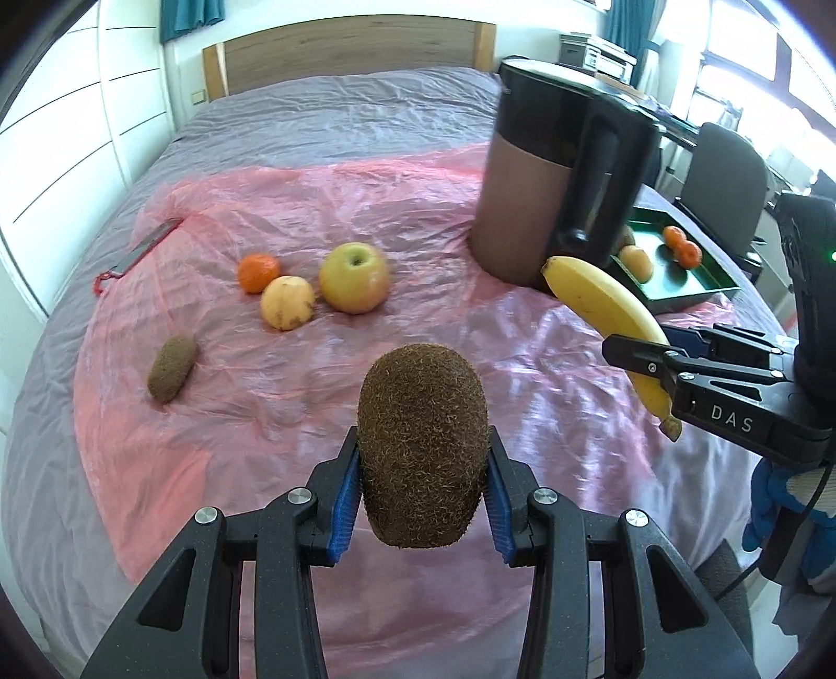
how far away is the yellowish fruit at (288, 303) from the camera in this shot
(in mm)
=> Approximately 266 mm.
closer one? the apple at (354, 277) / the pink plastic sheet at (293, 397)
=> Going with the pink plastic sheet.
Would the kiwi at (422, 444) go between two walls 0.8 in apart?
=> no
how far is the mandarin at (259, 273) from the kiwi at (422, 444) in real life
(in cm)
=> 27.9 cm
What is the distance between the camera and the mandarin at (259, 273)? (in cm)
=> It's 29.0 cm away.
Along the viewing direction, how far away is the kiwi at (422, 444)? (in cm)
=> It's roughly 9.1 cm from the lens.
